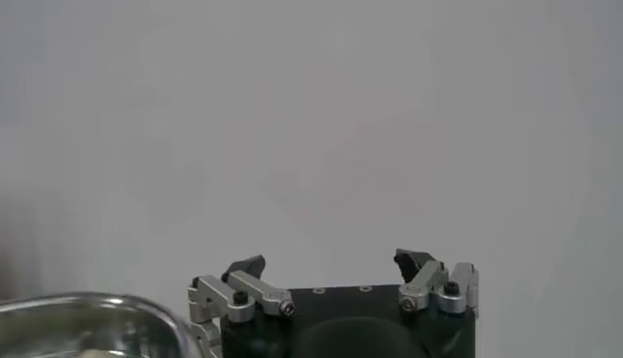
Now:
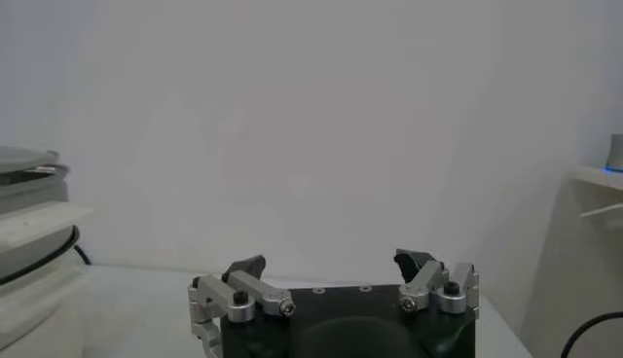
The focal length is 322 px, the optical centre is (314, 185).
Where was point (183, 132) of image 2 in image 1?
[309, 261]
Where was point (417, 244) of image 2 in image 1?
out of view
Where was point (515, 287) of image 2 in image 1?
out of view
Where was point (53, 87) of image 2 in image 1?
[195, 190]
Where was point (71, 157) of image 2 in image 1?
[201, 257]
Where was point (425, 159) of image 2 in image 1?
out of view
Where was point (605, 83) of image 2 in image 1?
out of view
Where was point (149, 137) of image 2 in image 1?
[273, 257]
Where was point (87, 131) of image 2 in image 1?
[217, 237]
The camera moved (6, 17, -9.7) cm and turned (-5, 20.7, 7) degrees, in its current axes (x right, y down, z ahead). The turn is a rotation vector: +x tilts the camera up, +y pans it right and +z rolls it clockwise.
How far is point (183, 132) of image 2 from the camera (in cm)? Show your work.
In image 1: (309, 261)
Lens distortion: small
Corrected for the turn = (309, 261) rotated by (5, -20.7, -7) degrees = (196, 243)
Shift in y = 243 - 132 = 111 px
Pixels from centre = 243 - 185 = 58 px
Depth = (focal length × move down - pixels from centre × move ahead) / shift = (322 × 17 - 58 × (-9.7)) / 111 = (5474 - (-562.6)) / 111 = 6036.6 / 111 = 54.4 cm
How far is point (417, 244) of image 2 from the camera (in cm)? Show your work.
In image 1: out of view, so can't triangulate
Depth by eye ≈ 54.3 cm
